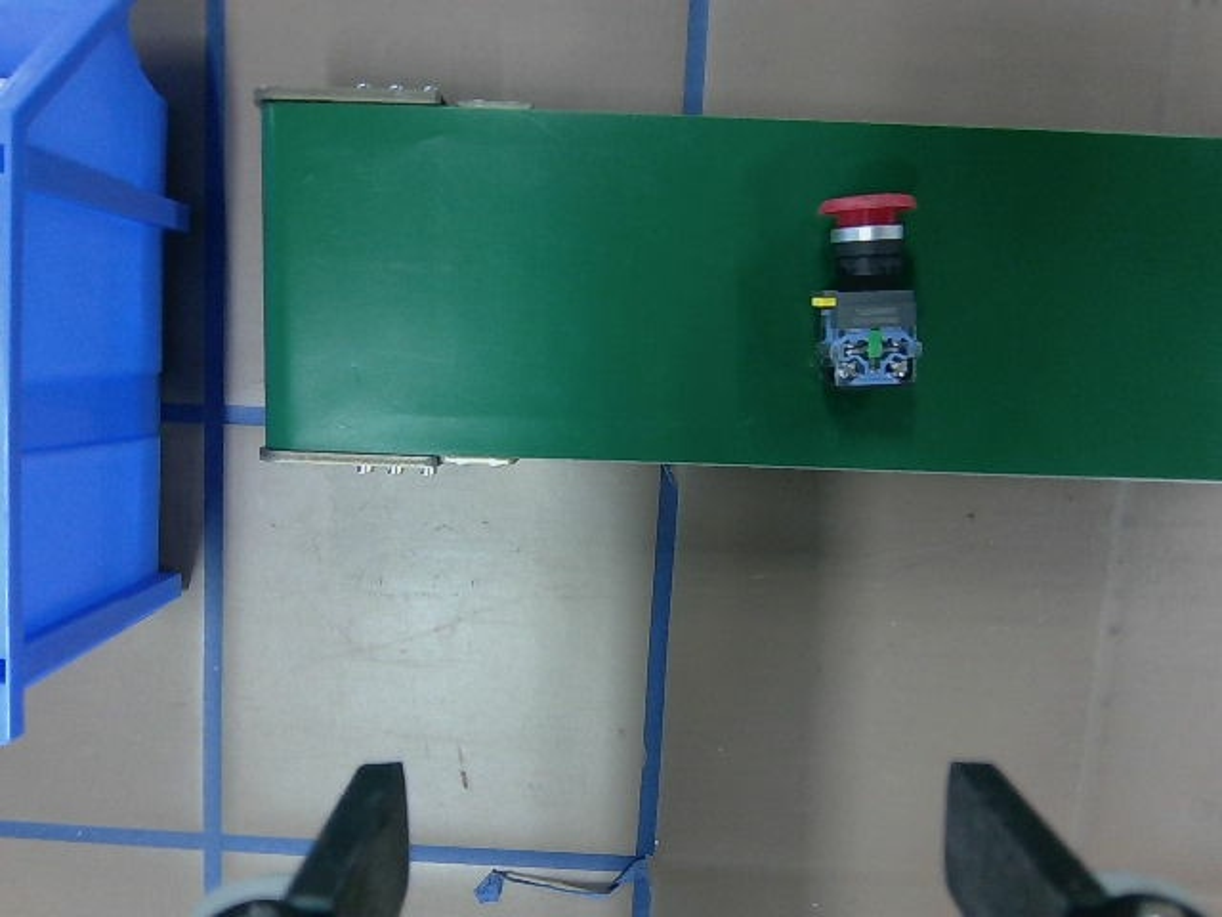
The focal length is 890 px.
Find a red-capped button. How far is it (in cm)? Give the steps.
Pixel: (863, 209)
Edges: (820, 212), (915, 207)
Span in the image = √((915 - 820)² + (212 - 207)²) = 95 px
True span ≈ 4.0 cm
Distance from the camera = focal length × true span / span in the image = 890 × 4.0 / 95 = 37.5 cm
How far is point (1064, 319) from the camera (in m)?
0.391
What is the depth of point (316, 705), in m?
0.480
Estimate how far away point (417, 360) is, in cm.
39.0
